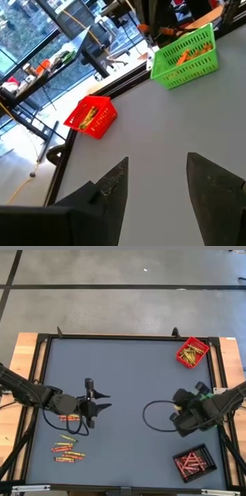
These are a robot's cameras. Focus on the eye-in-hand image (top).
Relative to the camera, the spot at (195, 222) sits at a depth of 290 millimeters.
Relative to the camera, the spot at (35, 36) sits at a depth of 3262 millimeters.
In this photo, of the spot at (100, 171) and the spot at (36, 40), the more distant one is the spot at (36, 40).
